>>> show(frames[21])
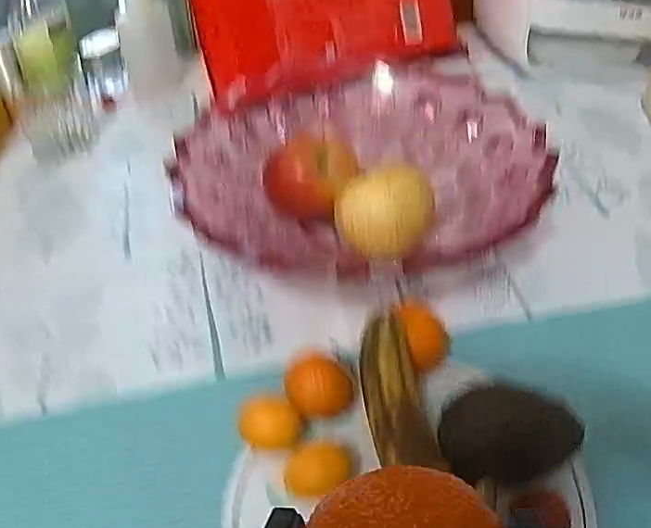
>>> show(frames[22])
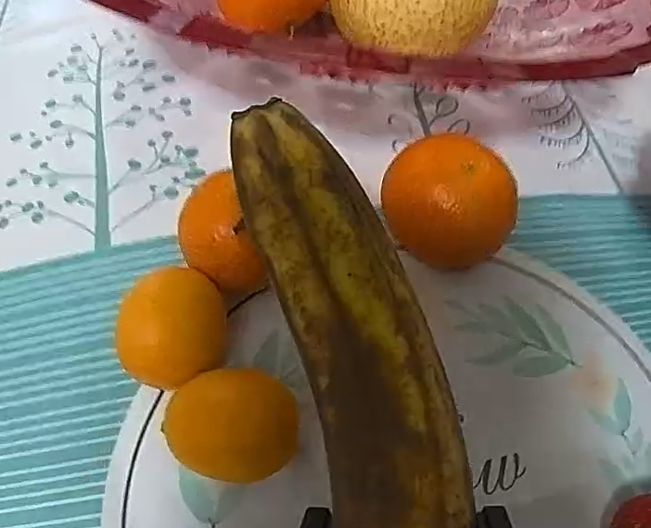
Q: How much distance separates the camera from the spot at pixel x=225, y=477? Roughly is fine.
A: 14 cm
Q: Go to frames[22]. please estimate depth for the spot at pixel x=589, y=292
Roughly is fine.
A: 20 cm
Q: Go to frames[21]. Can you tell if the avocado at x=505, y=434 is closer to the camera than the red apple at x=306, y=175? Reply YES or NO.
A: YES
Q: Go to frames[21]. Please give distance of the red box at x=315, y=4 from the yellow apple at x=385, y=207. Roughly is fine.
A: 30 cm
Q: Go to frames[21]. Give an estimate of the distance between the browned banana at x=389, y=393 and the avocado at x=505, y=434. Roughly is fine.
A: 6 cm
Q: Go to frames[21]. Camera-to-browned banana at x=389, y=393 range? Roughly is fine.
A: 29 cm
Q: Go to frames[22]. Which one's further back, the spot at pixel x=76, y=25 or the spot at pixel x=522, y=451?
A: The spot at pixel x=76, y=25
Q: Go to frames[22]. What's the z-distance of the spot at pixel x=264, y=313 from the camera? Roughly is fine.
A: 18 cm
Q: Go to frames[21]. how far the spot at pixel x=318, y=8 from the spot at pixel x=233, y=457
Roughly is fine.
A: 44 cm
